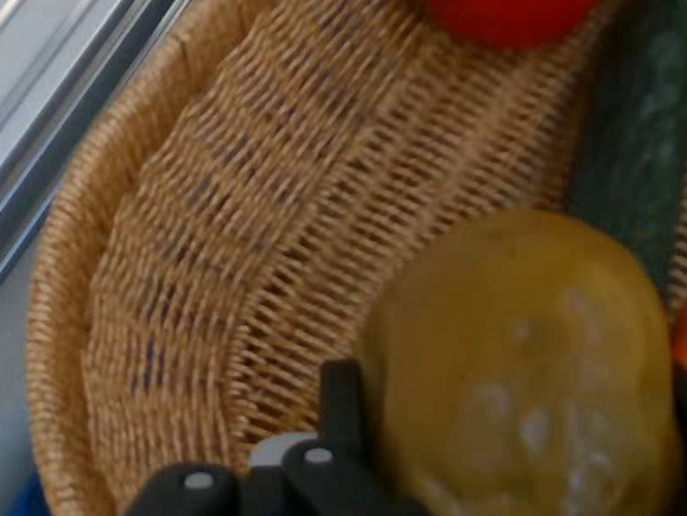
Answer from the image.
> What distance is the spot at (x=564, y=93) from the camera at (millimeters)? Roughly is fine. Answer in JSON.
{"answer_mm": 375}
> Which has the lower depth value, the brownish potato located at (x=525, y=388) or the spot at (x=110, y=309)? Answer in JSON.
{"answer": "brownish potato located at (x=525, y=388)"}
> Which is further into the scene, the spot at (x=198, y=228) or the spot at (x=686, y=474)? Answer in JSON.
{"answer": "spot at (x=198, y=228)"}
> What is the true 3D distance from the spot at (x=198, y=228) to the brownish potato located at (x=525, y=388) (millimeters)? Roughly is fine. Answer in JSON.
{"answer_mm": 210}
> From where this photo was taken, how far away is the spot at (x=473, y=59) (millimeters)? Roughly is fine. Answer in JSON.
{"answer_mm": 384}
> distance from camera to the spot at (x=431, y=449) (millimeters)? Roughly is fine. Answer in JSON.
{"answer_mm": 151}
